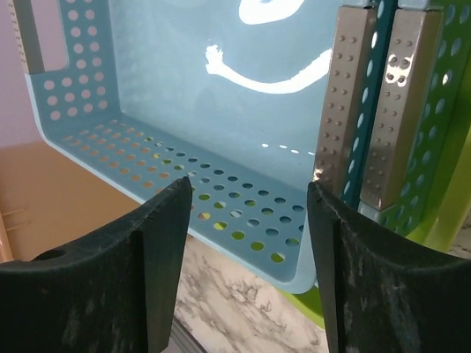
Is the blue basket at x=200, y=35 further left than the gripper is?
yep
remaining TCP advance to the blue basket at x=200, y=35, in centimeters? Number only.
16.4
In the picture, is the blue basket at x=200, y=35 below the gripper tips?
nope
